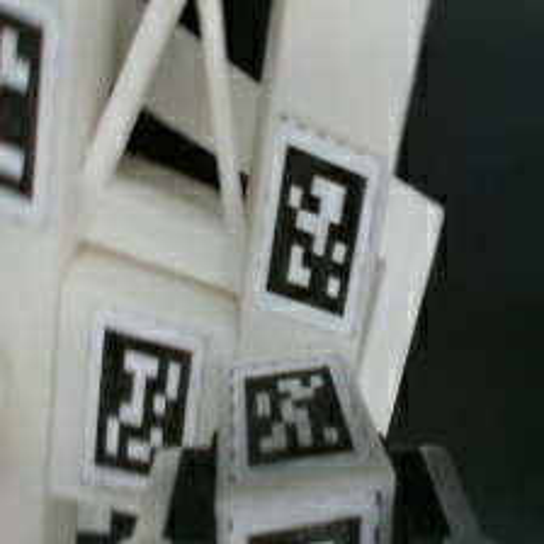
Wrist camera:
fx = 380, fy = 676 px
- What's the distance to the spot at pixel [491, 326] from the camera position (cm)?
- 21.1 centimetres.
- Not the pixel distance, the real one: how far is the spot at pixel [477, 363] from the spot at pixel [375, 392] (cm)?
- 7.5 centimetres.
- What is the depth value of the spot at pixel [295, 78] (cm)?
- 11.3 centimetres.
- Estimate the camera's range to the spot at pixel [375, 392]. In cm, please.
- 17.7 centimetres.
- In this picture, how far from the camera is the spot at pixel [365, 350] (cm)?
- 17.4 centimetres.
